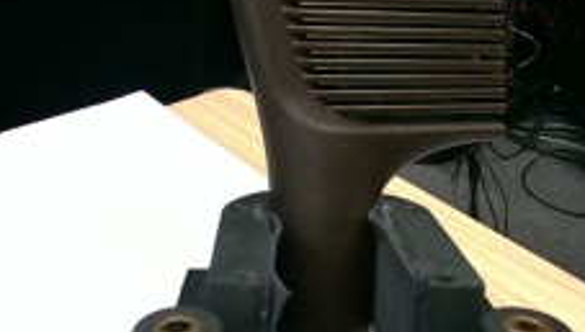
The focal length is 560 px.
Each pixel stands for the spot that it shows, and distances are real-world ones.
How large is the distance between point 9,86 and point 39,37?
0.073 meters

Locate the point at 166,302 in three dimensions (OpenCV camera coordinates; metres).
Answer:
(-0.064, 0.070, 0.280)

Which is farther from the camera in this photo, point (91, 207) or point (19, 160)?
point (19, 160)

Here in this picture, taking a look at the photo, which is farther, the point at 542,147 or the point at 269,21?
the point at 542,147

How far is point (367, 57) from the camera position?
0.095 m

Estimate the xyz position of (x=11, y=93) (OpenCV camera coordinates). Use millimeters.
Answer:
(-355, -91, 704)

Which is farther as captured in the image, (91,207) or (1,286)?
(91,207)

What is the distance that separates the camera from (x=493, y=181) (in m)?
1.575

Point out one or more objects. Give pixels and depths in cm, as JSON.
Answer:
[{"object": "dark brown comb", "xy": [380, 16], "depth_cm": 9.5}]

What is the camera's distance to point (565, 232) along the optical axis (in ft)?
4.565

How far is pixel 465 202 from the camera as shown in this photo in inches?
58.26

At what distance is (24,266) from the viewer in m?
0.296

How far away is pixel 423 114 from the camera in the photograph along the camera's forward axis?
0.318ft

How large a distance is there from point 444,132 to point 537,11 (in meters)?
1.887

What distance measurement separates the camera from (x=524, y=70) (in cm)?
183.8

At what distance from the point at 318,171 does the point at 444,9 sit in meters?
0.035

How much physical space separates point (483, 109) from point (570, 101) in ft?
6.157

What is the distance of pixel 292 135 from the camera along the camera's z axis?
9.3 centimetres
